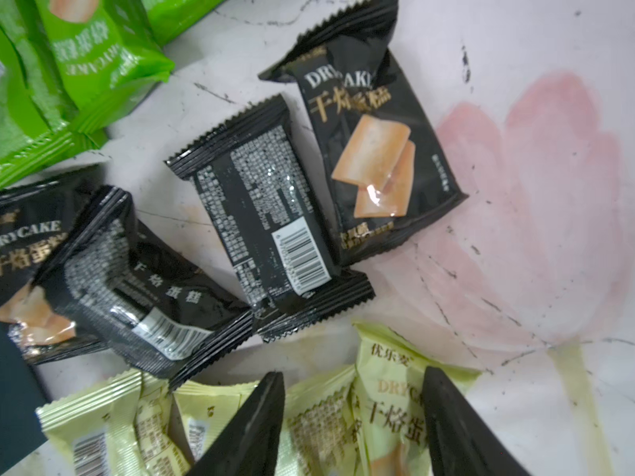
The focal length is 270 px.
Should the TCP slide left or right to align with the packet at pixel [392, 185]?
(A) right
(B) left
A
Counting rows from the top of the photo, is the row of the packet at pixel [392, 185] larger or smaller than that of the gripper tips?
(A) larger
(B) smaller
B
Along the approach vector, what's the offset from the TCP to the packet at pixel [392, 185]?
2.5 centimetres
